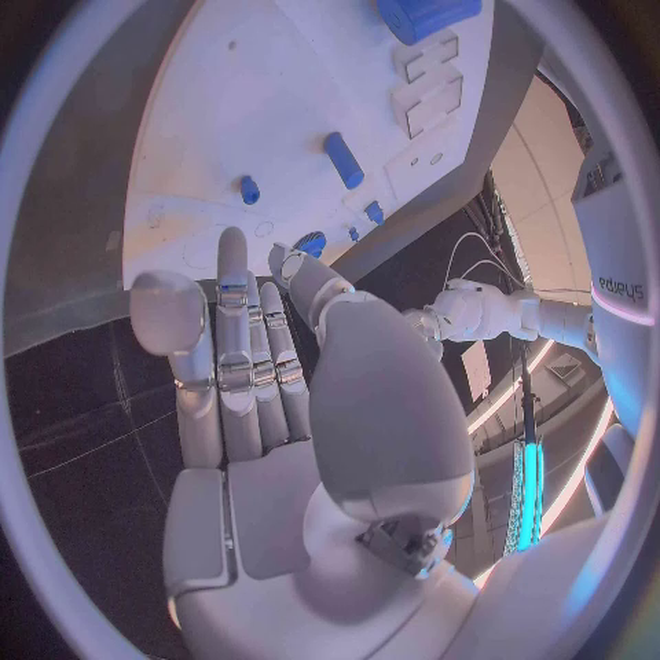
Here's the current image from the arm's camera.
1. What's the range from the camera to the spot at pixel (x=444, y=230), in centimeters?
62.3 centimeters.
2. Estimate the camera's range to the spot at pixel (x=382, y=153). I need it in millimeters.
168 millimeters.
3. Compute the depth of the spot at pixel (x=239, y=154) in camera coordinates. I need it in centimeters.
10.5 centimeters.
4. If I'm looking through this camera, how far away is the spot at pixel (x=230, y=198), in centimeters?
13.6 centimeters.
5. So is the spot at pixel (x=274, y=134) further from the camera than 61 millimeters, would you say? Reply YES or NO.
YES.
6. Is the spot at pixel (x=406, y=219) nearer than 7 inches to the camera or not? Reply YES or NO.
NO.
